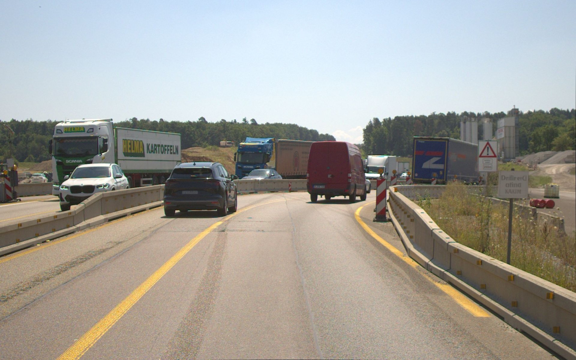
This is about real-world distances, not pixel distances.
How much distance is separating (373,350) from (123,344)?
6.80 feet

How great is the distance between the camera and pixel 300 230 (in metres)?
23.3

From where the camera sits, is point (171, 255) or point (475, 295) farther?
point (171, 255)

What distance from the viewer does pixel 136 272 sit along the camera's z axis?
14.2 meters

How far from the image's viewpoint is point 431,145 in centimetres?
7317

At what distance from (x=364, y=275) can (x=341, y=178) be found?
29199mm

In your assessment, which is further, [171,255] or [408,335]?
[171,255]

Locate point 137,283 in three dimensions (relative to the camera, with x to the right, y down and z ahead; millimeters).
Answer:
(-1884, 1347, 13058)

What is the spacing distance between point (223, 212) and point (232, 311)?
19.1m

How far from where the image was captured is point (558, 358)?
27.2 feet

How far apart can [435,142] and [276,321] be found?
6433 cm

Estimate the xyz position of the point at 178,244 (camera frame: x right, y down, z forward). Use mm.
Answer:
(-1998, 1266, 19146)

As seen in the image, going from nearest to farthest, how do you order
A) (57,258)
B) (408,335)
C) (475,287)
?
(408,335), (475,287), (57,258)

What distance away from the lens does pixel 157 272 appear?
14.3 metres

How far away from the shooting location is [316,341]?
28.9 feet

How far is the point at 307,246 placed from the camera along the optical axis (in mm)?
19200

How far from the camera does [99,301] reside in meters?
11.3

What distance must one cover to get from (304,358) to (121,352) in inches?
58.1

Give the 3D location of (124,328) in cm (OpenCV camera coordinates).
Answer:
(-149, 140, 951)

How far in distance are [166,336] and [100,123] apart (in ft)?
139

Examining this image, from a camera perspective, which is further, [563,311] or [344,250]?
[344,250]

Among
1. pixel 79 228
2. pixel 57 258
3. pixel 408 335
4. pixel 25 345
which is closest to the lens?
pixel 25 345

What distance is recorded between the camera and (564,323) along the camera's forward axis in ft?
28.1
